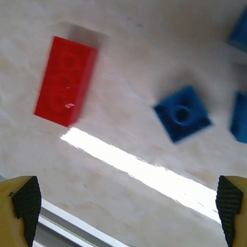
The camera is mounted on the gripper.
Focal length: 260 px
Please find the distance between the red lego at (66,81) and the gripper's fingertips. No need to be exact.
0.12 meters
